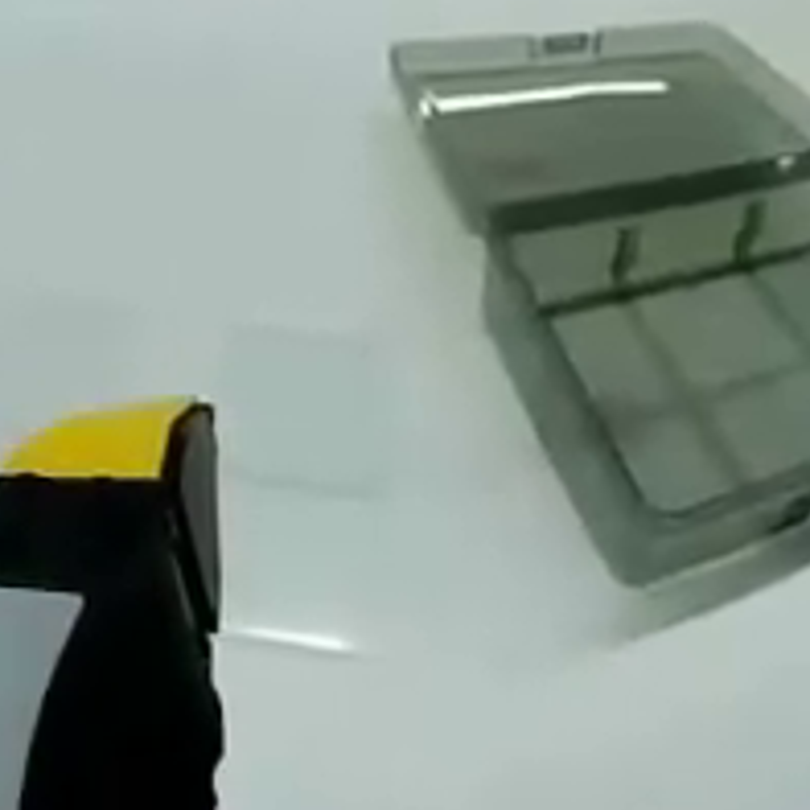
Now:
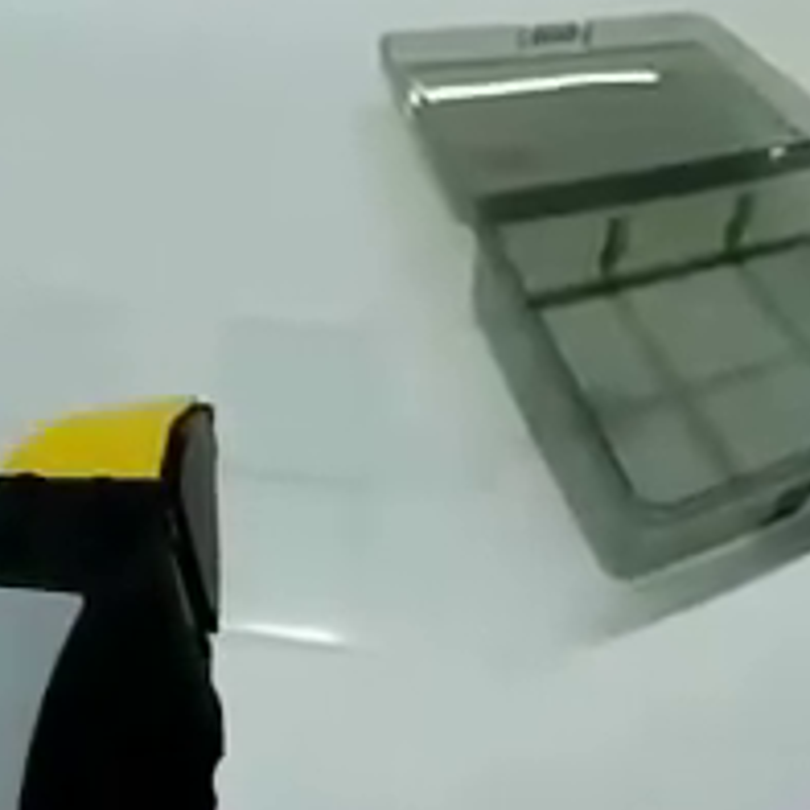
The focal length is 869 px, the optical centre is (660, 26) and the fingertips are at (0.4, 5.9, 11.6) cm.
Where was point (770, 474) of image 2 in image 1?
[780, 482]
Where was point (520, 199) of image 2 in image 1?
[531, 208]
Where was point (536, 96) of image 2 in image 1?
[547, 106]
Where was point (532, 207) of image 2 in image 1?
[543, 217]
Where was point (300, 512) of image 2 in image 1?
[305, 517]
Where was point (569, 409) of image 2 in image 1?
[578, 416]
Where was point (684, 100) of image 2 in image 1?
[693, 110]
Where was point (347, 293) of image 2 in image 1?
[354, 302]
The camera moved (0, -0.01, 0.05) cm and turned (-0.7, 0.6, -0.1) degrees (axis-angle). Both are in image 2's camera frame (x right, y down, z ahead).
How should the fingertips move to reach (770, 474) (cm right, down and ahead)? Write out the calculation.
Same point in image 1: (780, 482)
Lens distortion: too large to triangulate
Depth ~ 19.4 cm
Right of the camera ~ 2.8 cm
Down from the camera ~ 11.1 cm
From the fingertips = (right, down, depth) - fingertips = (2.8, 11.1, 19.4) - (0.4, 5.9, 11.6) = (2.4, 5.2, 7.8) cm
Between the fingers? no
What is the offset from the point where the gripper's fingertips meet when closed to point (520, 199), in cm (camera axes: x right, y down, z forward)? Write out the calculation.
Same point in image 1: (531, 208)
Lens distortion: small
Corrected for the turn = (531, 208) rotated by (0.7, -0.6, 0.1) degrees = (522, 197)
Disparity in x = 522 - 520 = 2 px, too small to triangulate
Depth ~ 26.6 cm
Right of the camera ~ -4.4 cm
Down from the camera ~ 5.4 cm
From the fingertips = (right, down, depth) - fingertips = (-4.4, 5.4, 26.6) - (0.4, 5.9, 11.6) = (-4.8, -0.5, 15.0) cm
Between the fingers? no
